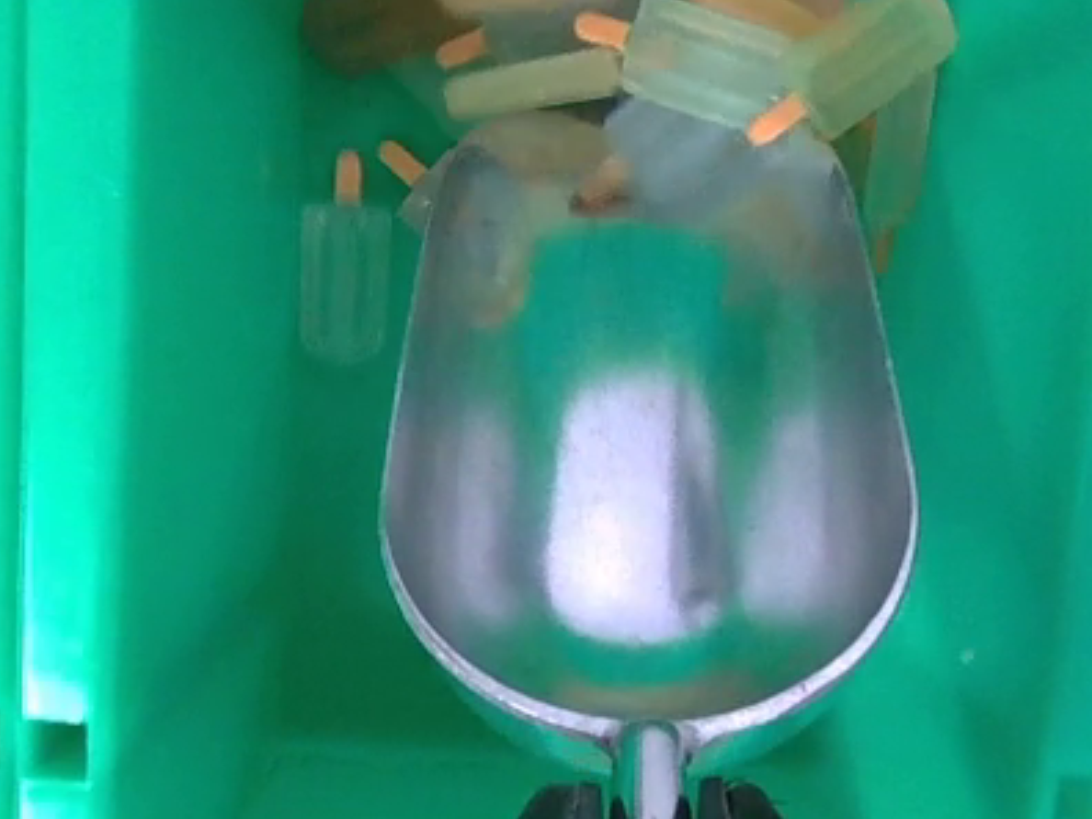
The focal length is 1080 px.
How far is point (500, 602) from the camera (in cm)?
11.5
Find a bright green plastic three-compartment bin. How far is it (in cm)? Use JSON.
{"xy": [166, 737], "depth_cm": 12.8}
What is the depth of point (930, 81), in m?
0.16
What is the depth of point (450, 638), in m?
0.11
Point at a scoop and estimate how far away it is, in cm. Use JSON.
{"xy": [649, 486], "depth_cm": 12.1}
